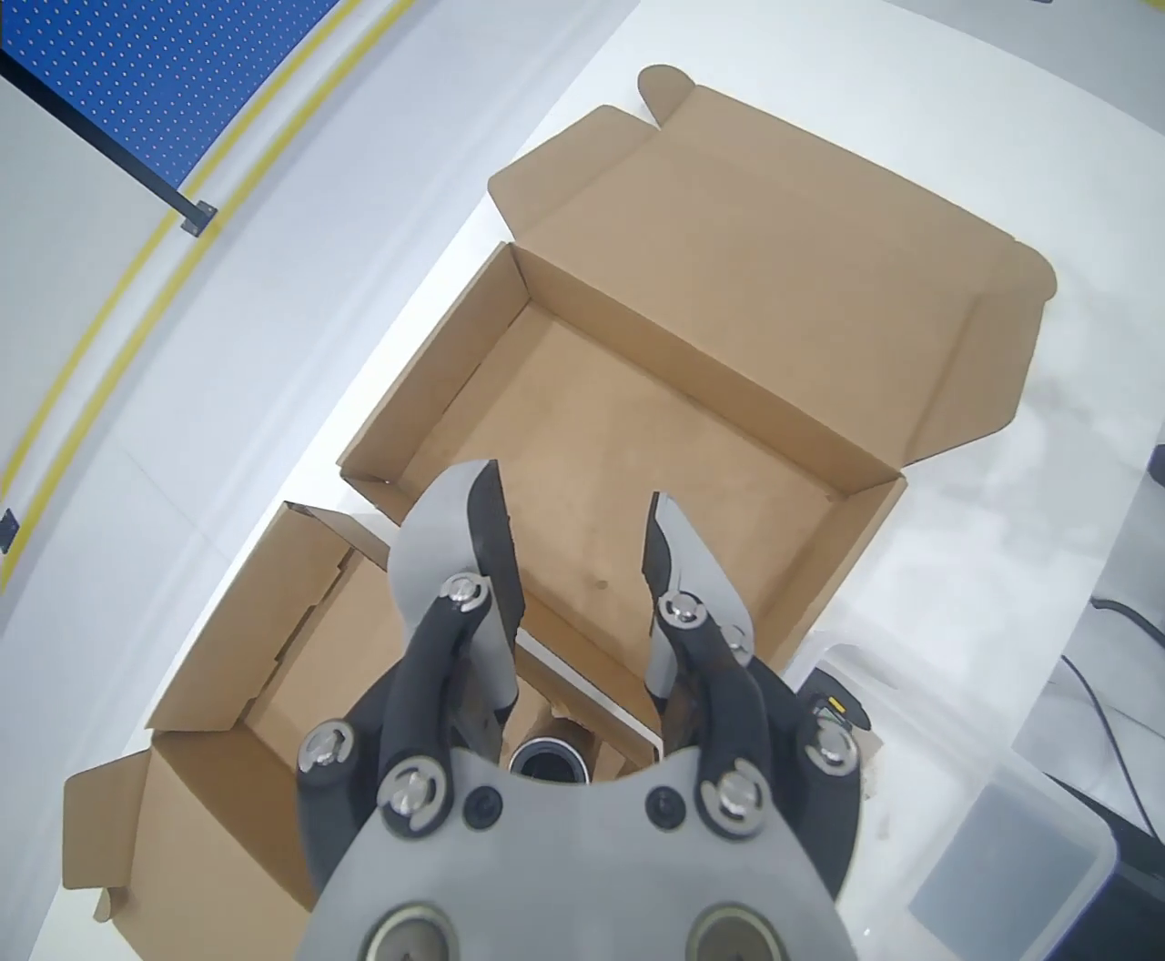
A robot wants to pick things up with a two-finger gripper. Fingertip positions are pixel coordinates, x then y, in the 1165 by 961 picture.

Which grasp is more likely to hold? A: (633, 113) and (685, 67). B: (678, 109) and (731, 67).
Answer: A

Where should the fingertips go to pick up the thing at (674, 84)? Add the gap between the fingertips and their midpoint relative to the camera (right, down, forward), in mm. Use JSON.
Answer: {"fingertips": [[636, 116], [688, 68]], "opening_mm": 73, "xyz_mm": [84, -380, 387]}

